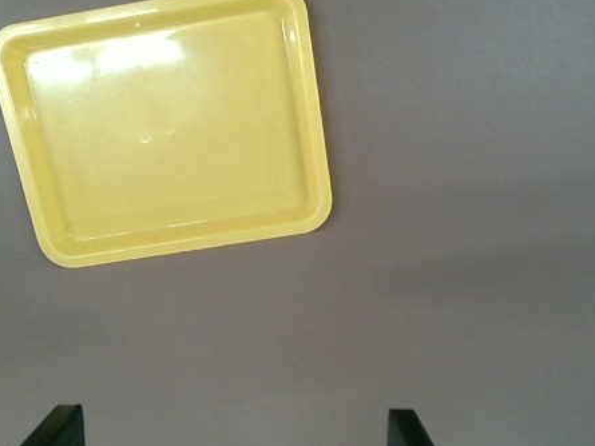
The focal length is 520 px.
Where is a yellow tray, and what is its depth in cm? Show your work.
Pixel: (165, 122)
Endpoints: (14, 151), (319, 101)
Span in the image = √((319 − 14)² + (151 − 101)²) = 309 px
Physical span ≈ 33.2 cm
Depth = focal length × physical span ÷ span in the image = 520 × 33.2 ÷ 309 = 55.9 cm
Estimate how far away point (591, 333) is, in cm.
62.7
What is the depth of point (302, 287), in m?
0.618
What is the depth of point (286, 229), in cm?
57.9
